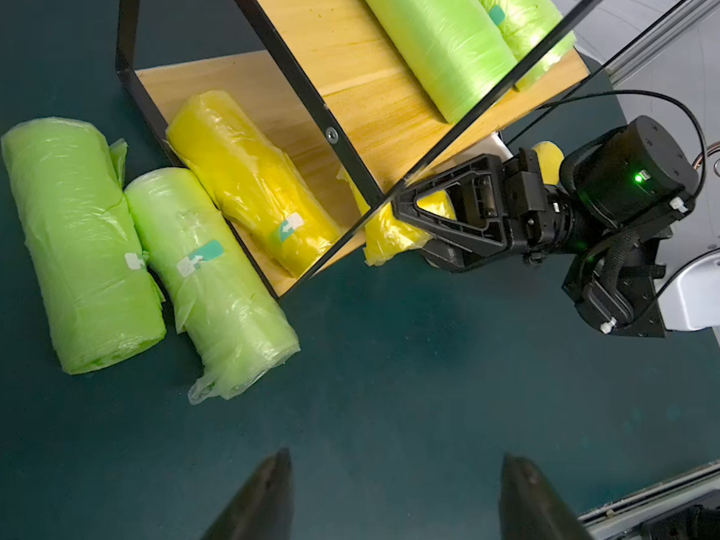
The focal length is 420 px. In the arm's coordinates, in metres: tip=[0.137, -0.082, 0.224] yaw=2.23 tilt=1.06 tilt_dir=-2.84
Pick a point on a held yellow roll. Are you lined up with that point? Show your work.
Held yellow roll: at (391, 236)
Spot straight below the gripper: (212, 482)
Offset right in the picture ≈ 0.065 m
Offset up in the picture ≈ 0.132 m
Picture right, in the arm's axes = (cos(yaw), sin(yaw)) = (cos(2.23), sin(2.23)) = (-0.612, 0.790)
Picture up, in the arm's axes = (-sin(yaw), cos(yaw)) = (-0.790, -0.612)
Move = offset right · picture right + offset up · picture up = 0.065 · (-0.612, 0.790) + 0.132 · (-0.790, -0.612) = (-0.144, -0.029) m
Target = tip + move = (0.137, -0.082) + (-0.144, -0.029) = (-0.007, -0.111) m
Length of the move = √((-0.144)² + (-0.029)²) = 0.147 m
Lined up (within 0.02 m)? 0.147 ≥ 0.02, so no
